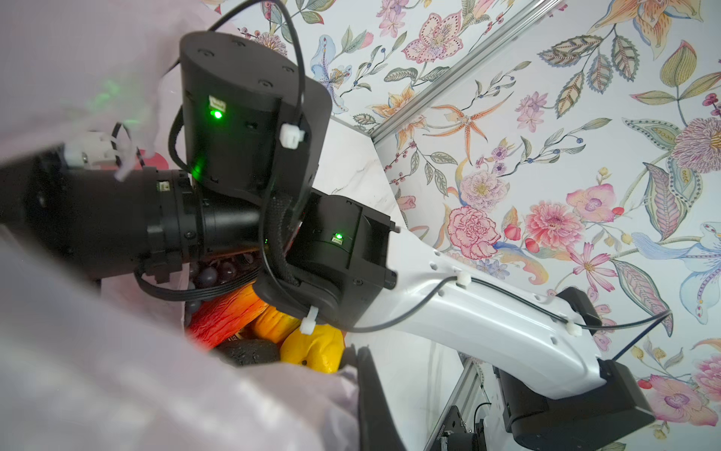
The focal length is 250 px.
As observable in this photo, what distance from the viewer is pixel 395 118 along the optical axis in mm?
868

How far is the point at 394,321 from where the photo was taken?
0.519 feet

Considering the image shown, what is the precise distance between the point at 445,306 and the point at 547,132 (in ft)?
2.32

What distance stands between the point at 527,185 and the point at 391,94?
17.93 inches

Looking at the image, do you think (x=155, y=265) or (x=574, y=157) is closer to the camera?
(x=155, y=265)

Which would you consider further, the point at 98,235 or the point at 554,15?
the point at 554,15

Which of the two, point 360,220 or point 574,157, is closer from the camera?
point 360,220

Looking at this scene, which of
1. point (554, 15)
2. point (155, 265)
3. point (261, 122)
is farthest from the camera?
point (554, 15)

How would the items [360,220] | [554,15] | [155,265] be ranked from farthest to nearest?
[554,15]
[360,220]
[155,265]

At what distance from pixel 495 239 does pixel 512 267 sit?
0.08m

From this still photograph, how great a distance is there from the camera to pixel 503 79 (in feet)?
2.32

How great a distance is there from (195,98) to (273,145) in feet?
0.11

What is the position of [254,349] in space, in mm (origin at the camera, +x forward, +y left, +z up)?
(252, 103, -121)

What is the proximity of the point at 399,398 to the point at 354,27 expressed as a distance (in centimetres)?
70.4

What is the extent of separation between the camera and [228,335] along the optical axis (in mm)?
246

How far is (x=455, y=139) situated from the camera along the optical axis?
78.1 cm

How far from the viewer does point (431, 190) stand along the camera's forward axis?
0.82 m

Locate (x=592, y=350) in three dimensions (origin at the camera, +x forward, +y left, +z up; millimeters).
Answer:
(187, -174, -91)

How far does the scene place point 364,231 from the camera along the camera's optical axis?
0.17m

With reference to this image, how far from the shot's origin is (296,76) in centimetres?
12.6

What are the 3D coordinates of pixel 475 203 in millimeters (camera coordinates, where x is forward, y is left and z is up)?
(750, -350, 47)

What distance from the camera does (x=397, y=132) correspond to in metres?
0.89

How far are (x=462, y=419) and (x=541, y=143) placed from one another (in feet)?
2.16
